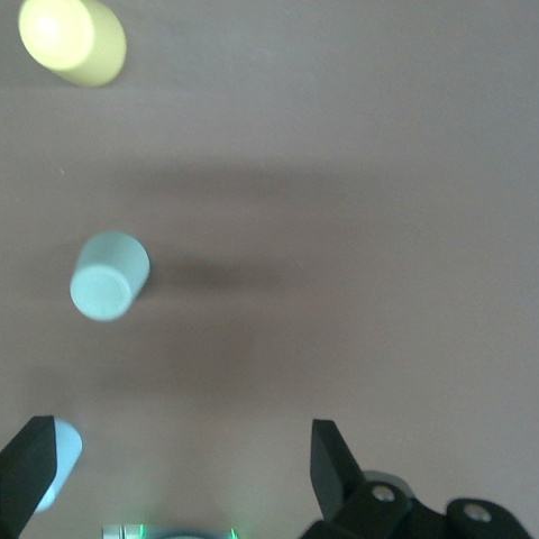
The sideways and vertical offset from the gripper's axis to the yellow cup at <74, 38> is 10 cm left and 22 cm up.
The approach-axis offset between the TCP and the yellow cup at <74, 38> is 19 cm.
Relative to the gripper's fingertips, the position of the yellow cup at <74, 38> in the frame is higher.
